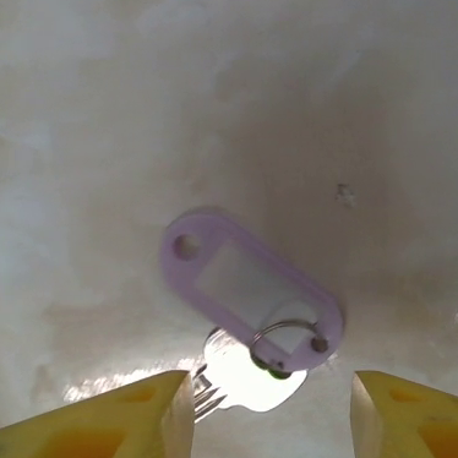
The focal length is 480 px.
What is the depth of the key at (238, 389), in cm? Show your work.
Actual span ~ 2.2 cm
Edges: (197, 368), (273, 407)
Span in the image = sqrt((273 - 197)**2 + (407 - 368)**2) = 85 px
Depth = focal length * actual span / span in the image = 480 * 2.2 / 85 = 12.4 cm
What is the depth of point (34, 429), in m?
0.068
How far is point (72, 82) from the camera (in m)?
0.112
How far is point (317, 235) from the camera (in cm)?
11.3
